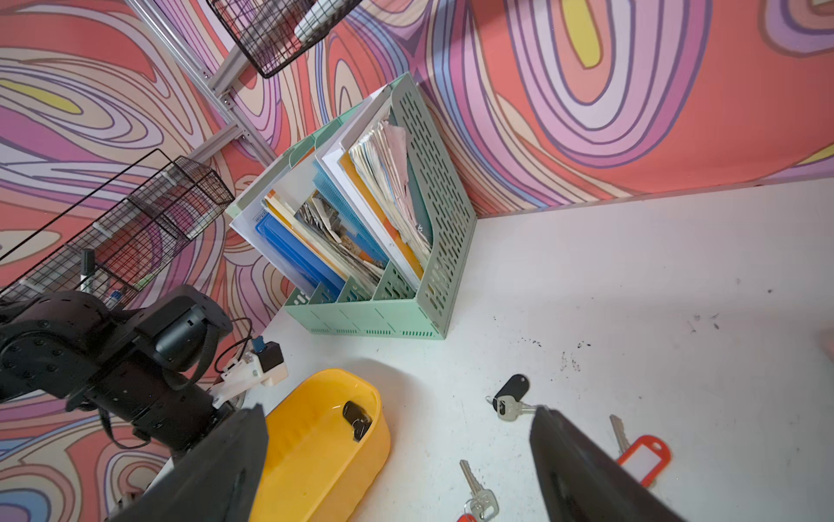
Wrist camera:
To get to the orange-tagged key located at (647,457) in this view, which way must the mint green file organizer located at (401,312) slide, left or right?
A: left
B: right
B
What is the depth of the mint green file organizer located at (401,312) relative to the orange-tagged key, as seen from the camera: farther or closer?
A: farther
B: closer
A
To reach the mint green file organizer located at (401,312), which vertical direction in the picture must the orange-tagged key travel?
A: up
B: down
A
